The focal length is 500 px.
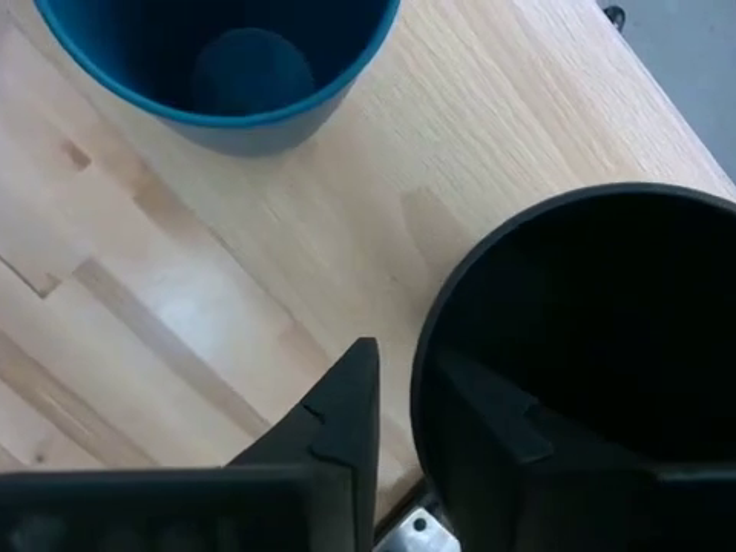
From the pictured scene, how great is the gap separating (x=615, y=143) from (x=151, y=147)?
0.665ft

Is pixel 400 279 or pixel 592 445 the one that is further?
pixel 400 279

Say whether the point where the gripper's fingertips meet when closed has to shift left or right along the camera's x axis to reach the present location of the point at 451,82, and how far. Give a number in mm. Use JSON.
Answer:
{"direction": "right", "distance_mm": 26}

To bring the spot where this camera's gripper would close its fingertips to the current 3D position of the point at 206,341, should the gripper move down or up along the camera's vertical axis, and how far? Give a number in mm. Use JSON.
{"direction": "down", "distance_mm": 27}

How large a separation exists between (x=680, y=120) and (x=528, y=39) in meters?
0.084

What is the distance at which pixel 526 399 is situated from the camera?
78 millimetres

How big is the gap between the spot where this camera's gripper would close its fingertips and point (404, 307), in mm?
107

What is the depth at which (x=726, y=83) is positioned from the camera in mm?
1327

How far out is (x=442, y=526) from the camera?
351 millimetres

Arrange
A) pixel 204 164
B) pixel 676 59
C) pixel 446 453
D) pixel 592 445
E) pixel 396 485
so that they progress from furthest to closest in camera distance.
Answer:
1. pixel 676 59
2. pixel 396 485
3. pixel 204 164
4. pixel 446 453
5. pixel 592 445

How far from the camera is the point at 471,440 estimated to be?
0.078 metres

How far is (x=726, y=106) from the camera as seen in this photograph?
132.8 centimetres

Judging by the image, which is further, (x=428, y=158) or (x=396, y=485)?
(x=396, y=485)

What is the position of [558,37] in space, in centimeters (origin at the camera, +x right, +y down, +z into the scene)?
(8.5, -10.6, 22.2)

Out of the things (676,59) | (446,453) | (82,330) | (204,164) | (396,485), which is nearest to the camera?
(446,453)

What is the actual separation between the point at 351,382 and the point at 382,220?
13.7cm

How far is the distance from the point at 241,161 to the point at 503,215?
114 mm

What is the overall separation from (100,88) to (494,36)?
16.4cm

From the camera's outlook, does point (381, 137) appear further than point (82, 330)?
No

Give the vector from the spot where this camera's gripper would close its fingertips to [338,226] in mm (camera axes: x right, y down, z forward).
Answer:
(-22, -39, 100)

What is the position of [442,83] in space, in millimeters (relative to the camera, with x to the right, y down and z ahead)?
(32, -82, 214)

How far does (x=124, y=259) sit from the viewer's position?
0.337 m

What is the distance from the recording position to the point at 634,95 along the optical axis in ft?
0.755

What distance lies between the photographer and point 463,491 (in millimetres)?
83

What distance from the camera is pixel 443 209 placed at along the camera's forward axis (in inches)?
8.53

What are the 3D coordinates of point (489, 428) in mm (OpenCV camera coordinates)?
(17, 22, 71)

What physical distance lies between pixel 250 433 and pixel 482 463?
30.8 centimetres
